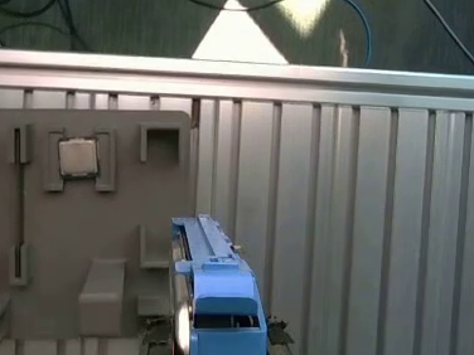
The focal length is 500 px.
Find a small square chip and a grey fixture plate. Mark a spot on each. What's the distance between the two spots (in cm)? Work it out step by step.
Small square chip: at (76, 159), depth ≈ 45.3 cm
Grey fixture plate: at (29, 220), depth ≈ 46.3 cm
Difference across the image ≈ 7.3 cm
Depth difference = 46.3 − 45.3 = 1.0 cm
Total distance = √(difference across the image² + depth difference²) = √(7.3² + 1.0²) = 7.4 cm
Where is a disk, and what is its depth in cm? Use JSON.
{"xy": [223, 339], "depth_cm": 13.3}
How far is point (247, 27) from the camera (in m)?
1.305
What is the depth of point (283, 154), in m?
0.487
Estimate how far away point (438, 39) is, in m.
1.340
